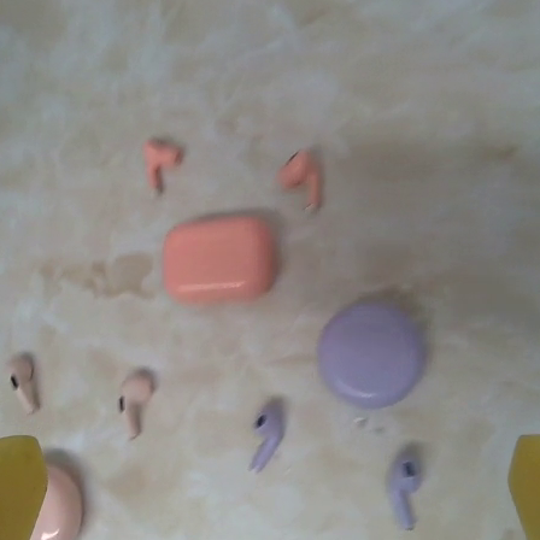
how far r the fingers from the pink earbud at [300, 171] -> approx. 18.4 cm
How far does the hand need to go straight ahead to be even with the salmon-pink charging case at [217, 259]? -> approx. 15.5 cm
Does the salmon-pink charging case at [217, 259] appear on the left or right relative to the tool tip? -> left
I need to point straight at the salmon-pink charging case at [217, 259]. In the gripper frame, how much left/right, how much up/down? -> left: 2.9 cm; down: 2.4 cm
